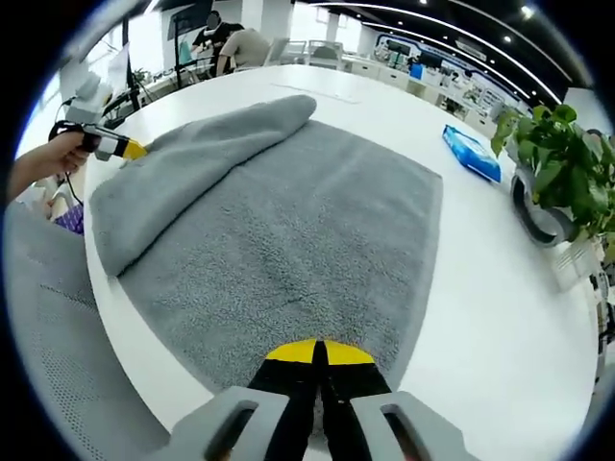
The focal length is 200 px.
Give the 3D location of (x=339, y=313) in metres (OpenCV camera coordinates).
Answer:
(0.016, 0.046, 0.128)

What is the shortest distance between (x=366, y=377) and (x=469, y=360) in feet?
0.421

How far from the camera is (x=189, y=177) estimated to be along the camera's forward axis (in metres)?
0.158

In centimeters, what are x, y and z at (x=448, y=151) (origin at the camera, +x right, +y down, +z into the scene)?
(28.3, -19.9, 33.1)

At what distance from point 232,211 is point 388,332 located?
156mm

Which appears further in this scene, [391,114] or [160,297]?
[391,114]

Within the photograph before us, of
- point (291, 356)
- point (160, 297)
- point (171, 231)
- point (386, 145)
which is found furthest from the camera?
point (386, 145)

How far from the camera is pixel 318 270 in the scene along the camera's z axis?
14.4 centimetres

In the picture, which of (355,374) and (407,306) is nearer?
(355,374)

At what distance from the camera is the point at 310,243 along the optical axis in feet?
0.511

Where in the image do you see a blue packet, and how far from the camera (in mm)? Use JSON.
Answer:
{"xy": [471, 152], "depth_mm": 281}

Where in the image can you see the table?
[500, 288]

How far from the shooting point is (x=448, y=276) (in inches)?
6.20

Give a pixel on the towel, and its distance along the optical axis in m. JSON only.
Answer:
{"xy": [307, 259], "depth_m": 0.148}

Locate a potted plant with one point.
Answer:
[562, 144]

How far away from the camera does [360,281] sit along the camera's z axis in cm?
14.3

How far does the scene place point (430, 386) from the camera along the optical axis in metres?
0.103

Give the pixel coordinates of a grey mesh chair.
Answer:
(48, 336)

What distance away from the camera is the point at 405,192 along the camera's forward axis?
212 millimetres

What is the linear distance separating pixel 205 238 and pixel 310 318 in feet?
0.336

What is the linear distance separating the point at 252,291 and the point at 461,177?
1.195ft

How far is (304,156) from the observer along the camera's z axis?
0.221 meters
